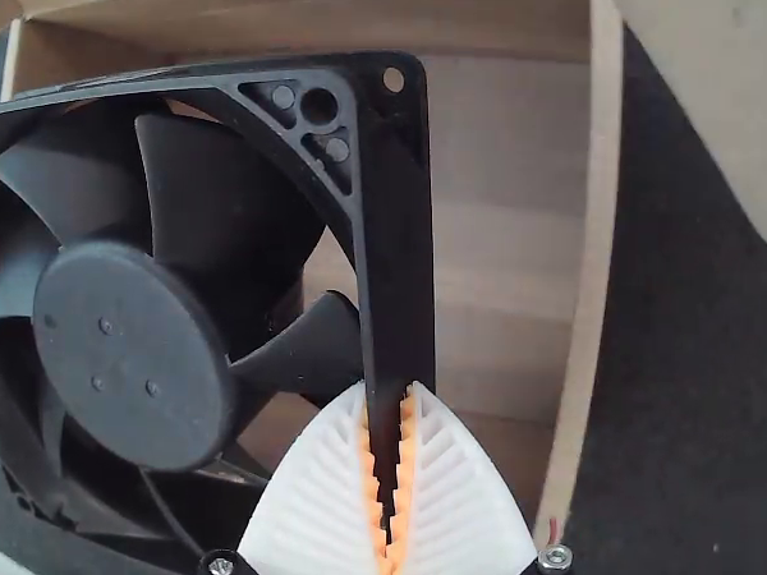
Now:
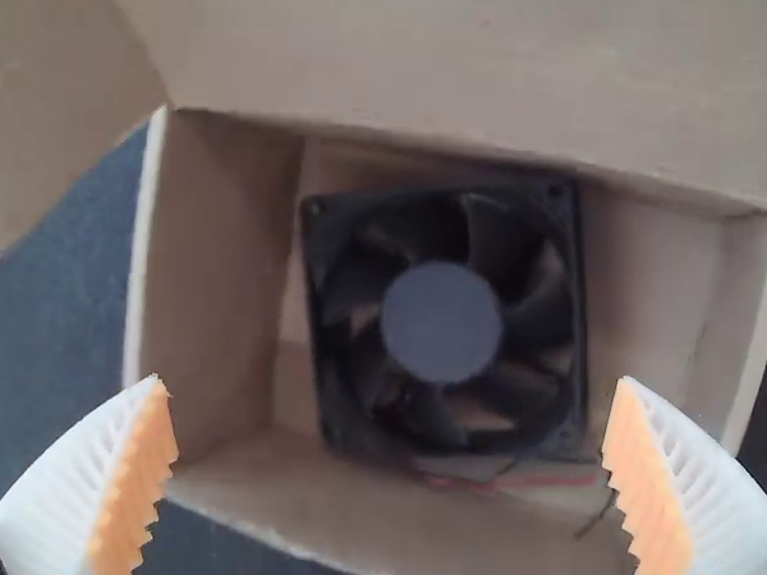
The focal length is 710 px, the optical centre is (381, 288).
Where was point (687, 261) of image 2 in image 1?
[552, 100]
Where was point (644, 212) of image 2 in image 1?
[495, 61]
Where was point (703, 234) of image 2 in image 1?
[564, 69]
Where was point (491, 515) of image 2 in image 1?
hidden
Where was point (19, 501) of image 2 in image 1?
on the gripper
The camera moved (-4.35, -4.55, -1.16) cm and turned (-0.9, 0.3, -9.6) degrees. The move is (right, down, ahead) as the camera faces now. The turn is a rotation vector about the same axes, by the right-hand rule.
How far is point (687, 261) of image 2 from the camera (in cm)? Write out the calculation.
In image 1: (552, 100)
Lens distortion: too large to triangulate
Estimated depth ≈ 22.9 cm
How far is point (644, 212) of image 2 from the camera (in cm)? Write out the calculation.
In image 1: (495, 61)
Lens distortion: too large to triangulate
Estimated depth ≈ 23.3 cm
